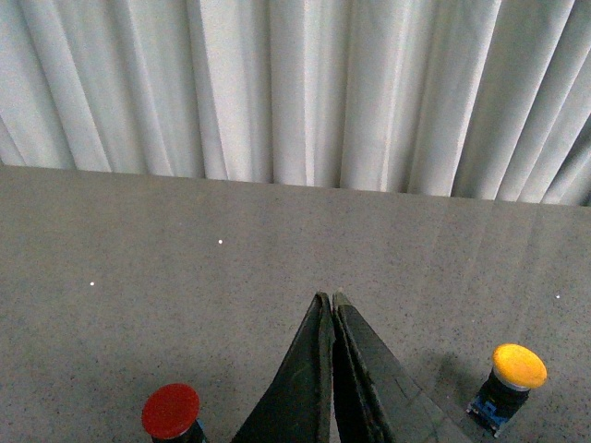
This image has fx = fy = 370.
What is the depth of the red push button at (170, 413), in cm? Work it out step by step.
Actual span ≈ 3.4 cm
Edges: (142, 413), (198, 413)
Span in pixels = 198 - 142 = 56 px
Distance = focal length * actual span / span in pixels = 370 * 3.4 / 56 = 22.5 cm
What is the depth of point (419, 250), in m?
0.54
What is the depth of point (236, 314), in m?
0.42
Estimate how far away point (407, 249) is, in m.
0.54
